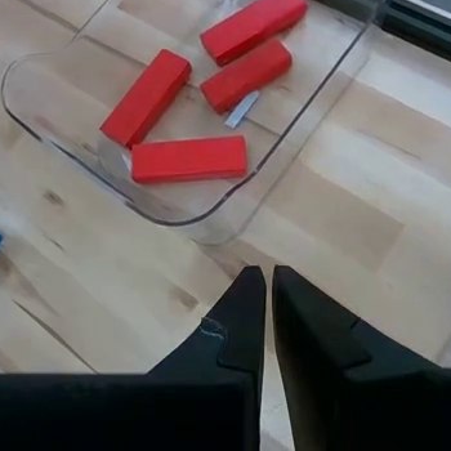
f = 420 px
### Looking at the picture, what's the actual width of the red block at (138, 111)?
about 3.4 centimeters

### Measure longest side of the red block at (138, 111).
about 8.9 centimeters

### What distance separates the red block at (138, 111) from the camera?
about 34.4 centimeters

